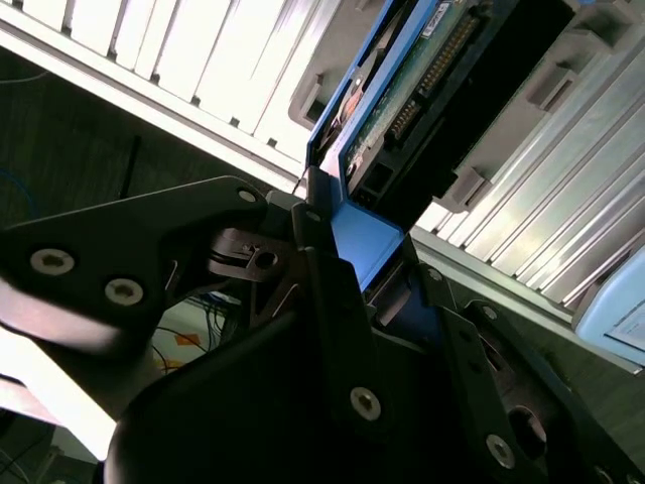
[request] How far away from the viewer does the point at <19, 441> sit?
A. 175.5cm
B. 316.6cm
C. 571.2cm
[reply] A
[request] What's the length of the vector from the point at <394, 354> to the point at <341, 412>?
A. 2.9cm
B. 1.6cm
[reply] A
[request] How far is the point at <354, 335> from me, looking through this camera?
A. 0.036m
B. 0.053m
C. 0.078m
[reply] C
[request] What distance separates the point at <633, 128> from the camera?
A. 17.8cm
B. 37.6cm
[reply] B
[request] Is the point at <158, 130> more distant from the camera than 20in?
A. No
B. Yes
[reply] B
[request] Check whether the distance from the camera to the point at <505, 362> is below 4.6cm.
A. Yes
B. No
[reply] B
